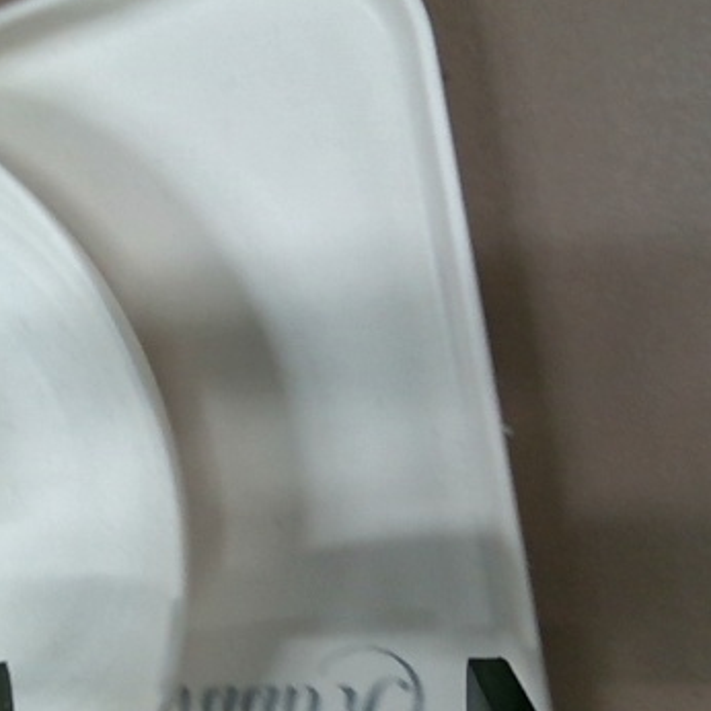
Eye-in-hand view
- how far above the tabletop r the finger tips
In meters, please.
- 0.029 metres
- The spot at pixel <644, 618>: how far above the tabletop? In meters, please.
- 0.000 metres
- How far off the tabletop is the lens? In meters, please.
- 0.165 metres
